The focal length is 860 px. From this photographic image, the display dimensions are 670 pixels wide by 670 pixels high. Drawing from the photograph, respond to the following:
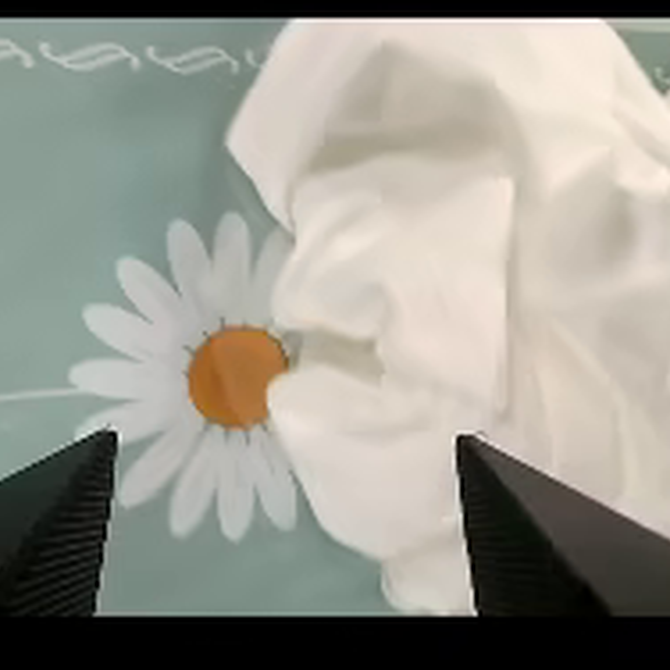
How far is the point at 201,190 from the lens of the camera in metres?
0.297

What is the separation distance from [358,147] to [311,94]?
2.6 cm

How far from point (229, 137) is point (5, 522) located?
0.230 meters

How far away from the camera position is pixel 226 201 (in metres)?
0.301

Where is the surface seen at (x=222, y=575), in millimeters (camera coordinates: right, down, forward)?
(-41, 89, 315)

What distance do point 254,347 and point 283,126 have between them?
0.080m

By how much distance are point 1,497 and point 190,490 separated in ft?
0.716

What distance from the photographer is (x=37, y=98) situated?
275 mm

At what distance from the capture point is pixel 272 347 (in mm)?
311

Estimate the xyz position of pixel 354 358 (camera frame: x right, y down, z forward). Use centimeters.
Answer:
(0.7, 0.9, 32.0)

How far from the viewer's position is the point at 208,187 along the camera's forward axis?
0.298 meters

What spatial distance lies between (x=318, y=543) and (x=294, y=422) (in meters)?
0.051

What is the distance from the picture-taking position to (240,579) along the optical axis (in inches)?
12.50

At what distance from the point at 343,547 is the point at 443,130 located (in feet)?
0.537

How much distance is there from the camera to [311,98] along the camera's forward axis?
1.003ft

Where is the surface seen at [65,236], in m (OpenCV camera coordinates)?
(-0.090, -0.033, 0.282)

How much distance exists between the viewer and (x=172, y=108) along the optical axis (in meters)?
0.291

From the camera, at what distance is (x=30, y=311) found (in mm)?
281
